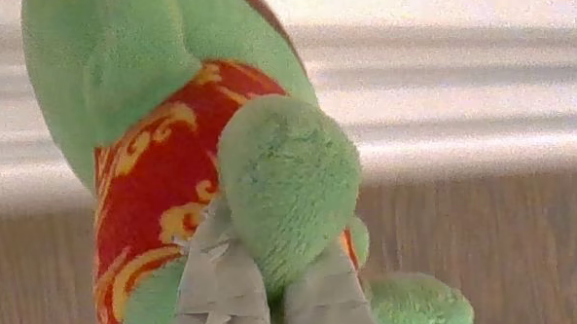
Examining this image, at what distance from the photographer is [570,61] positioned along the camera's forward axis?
601 mm

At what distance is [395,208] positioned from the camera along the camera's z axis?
577 mm

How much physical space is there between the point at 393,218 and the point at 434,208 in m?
0.046

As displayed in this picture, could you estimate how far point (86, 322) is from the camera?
0.444 metres

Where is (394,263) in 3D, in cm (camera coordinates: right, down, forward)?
(9.2, 9.0, 57.2)

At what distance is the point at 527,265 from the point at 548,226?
0.149 ft

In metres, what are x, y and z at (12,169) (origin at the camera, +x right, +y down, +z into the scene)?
(-0.172, 0.004, 0.380)

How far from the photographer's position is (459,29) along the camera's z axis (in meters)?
0.542

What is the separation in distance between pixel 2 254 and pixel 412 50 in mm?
344

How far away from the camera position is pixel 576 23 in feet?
1.961

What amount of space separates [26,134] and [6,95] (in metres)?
0.026

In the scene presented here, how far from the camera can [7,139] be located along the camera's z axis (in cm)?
37.8

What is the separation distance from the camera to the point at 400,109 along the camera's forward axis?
51.5 centimetres

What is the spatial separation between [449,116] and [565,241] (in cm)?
22.3

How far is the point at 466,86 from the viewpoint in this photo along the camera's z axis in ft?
1.795

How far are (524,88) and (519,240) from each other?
152mm

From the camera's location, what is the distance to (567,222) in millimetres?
667

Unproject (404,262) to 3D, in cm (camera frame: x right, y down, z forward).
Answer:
(10.1, 9.0, 57.5)
